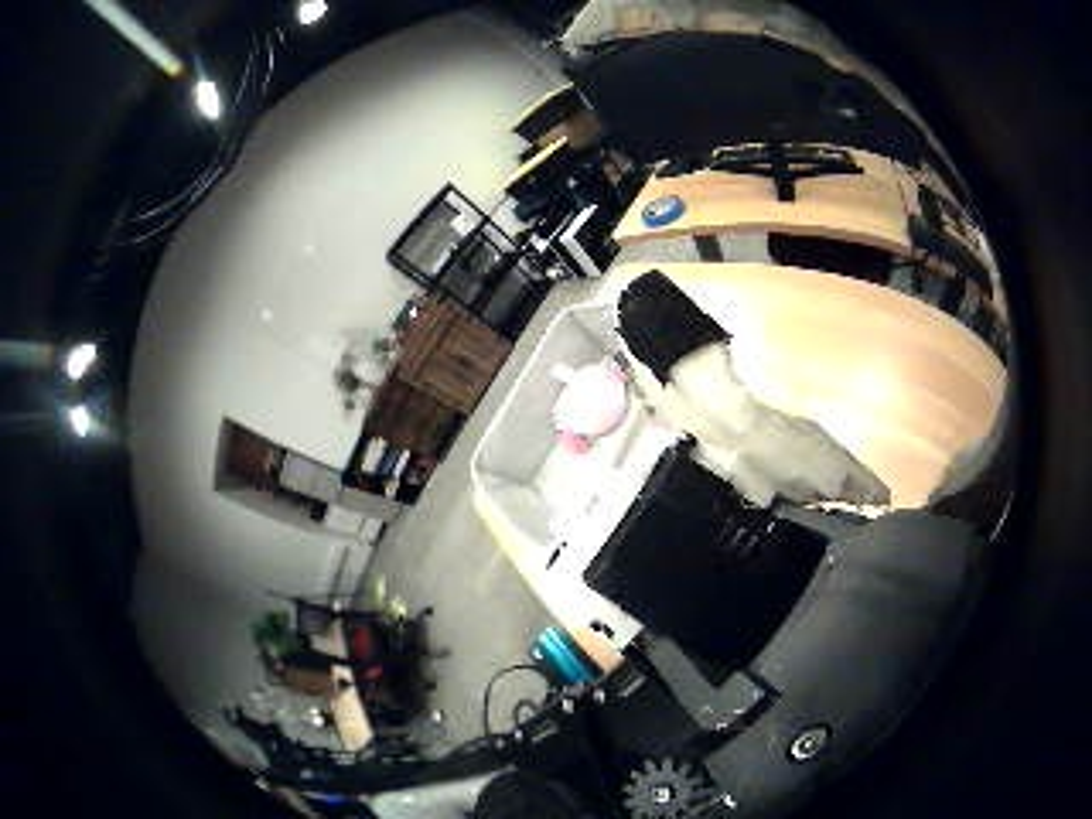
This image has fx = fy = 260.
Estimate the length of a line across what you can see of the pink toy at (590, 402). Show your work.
Actual span ≈ 14.7 cm
Opposite edges: (590, 366), (590, 448)
Apparent span = 448 - 366 = 82 px
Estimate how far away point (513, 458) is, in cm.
47.6
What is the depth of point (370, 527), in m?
2.605
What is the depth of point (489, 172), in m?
2.123
